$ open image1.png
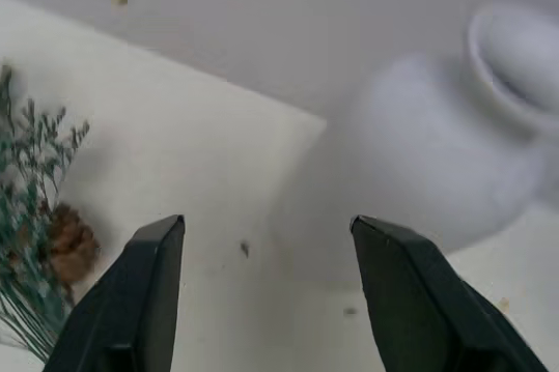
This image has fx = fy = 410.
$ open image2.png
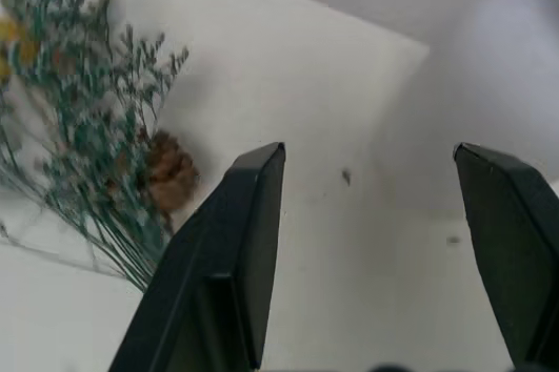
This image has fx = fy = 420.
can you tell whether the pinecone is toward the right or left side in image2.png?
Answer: left
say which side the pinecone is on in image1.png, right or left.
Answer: left
